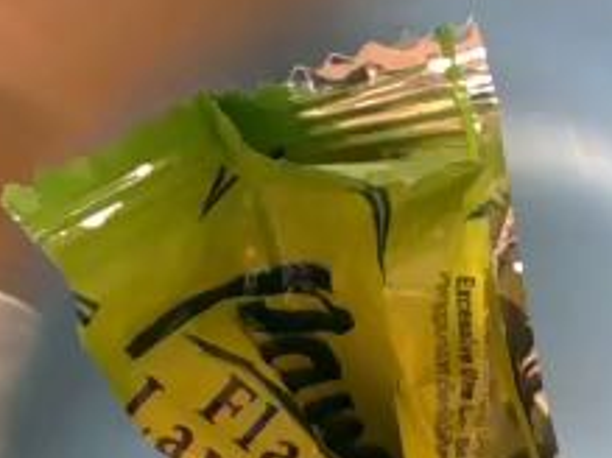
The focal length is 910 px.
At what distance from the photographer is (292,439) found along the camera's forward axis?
90mm

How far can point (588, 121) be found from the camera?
20.3cm

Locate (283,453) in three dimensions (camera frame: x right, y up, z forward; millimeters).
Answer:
(-2, -22, 90)

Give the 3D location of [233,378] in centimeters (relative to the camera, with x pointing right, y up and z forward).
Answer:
(-0.7, -1.5, 9.3)

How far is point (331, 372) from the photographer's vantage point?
0.297 feet

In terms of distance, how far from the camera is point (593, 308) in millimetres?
204

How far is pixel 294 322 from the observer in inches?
3.62

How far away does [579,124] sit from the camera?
0.669ft

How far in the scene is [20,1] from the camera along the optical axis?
243 millimetres

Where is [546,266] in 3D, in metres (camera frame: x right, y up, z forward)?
(0.056, -0.009, 0.207)

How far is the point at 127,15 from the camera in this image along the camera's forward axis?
0.239 metres

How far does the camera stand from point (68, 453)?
18.0 cm
